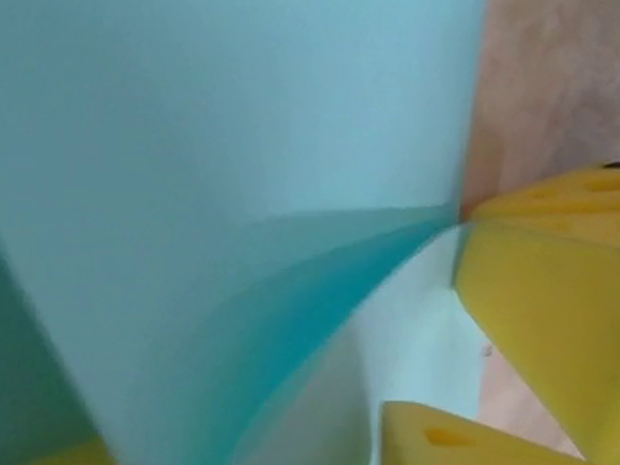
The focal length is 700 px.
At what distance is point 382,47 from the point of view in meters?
0.100

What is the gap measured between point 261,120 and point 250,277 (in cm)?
2.1

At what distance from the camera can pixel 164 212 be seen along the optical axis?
81 millimetres

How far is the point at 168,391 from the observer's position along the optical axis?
0.089 metres

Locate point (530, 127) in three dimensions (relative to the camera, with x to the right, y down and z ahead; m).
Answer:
(0.045, -0.022, 0.143)

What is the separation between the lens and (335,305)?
0.361ft

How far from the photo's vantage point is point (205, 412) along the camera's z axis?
0.089 metres

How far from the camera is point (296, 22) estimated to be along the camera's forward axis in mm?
86

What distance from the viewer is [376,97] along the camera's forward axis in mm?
103

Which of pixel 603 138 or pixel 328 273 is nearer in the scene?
pixel 328 273

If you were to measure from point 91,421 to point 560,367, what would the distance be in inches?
2.53

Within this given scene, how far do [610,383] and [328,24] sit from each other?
0.060 m

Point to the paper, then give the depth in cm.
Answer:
[196,11], 7.6 cm

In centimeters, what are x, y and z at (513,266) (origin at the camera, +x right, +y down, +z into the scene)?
(3.2, 0.5, 11.0)

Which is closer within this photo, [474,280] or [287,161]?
[287,161]

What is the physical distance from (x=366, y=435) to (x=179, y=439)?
35 mm

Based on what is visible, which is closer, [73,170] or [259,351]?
[73,170]

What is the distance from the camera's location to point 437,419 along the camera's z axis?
0.086 meters
